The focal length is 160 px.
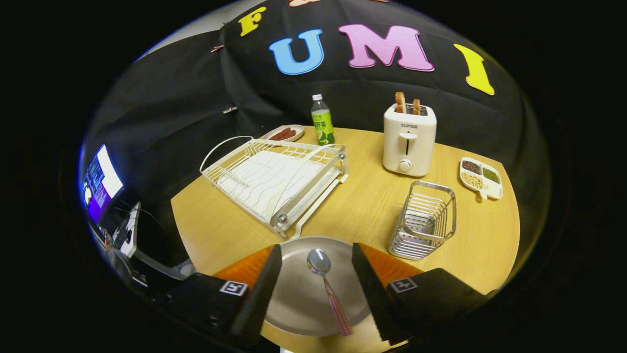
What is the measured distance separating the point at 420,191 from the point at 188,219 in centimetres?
66.8

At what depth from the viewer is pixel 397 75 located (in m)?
0.42

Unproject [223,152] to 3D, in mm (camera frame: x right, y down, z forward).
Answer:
(-643, -241, 938)

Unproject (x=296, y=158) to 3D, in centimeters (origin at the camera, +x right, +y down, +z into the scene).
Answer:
(-6.7, -9.1, 50.1)

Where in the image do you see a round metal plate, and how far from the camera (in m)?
(299, 299), 0.173 m

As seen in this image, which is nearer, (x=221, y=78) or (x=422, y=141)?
(x=422, y=141)

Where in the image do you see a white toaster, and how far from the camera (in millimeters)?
(409, 142), 290 millimeters

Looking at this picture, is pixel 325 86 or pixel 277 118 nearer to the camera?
pixel 325 86

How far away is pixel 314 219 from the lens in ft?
1.04

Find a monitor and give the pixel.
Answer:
(100, 182)

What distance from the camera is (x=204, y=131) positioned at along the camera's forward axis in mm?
777

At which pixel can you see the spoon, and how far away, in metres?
[327, 287], 0.187 metres

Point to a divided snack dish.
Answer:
(481,177)

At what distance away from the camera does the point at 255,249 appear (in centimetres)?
27.4

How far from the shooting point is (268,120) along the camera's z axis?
0.92 metres

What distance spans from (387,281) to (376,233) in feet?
0.65

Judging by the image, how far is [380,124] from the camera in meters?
0.61

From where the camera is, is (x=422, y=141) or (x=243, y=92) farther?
(x=243, y=92)

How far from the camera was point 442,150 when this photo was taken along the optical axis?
0.41 meters

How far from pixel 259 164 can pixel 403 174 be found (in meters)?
0.45

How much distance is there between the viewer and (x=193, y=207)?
0.44 metres

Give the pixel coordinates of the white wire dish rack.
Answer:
[274,179]

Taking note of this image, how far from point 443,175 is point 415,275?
0.38 metres
